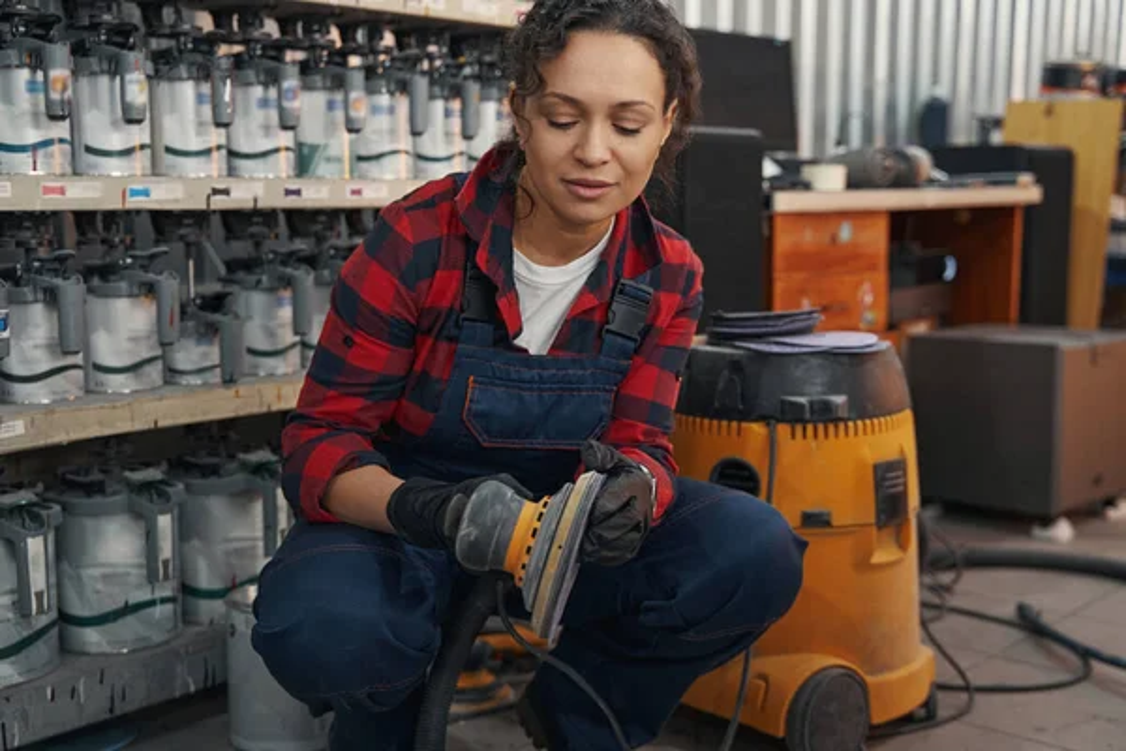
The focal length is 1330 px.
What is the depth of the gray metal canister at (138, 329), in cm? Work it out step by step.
Endpoints: (133, 251), (132, 392)
Real size ≈ 23.7 cm
Apparent size = √((133 - 132)² + (392 - 251)²) = 141 px
Distance = focal length × real size / apparent size = 1330 × 23.7 / 141 = 223.6 cm
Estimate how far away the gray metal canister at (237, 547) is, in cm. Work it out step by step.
Endpoints: (215, 456), (215, 622)
Real size ≈ 29.8 cm
Apparent size = 622 - 456 = 166 px
Distance = focal length × real size / apparent size = 1330 × 29.8 / 166 = 238.8 cm
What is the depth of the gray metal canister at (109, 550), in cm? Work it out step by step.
Endpoints: (117, 473), (116, 654)
Real size ≈ 30.1 cm
Apparent size = √((117 - 116)² + (654 - 473)²) = 181 px
Distance = focal length × real size / apparent size = 1330 × 30.1 / 181 = 221.2 cm
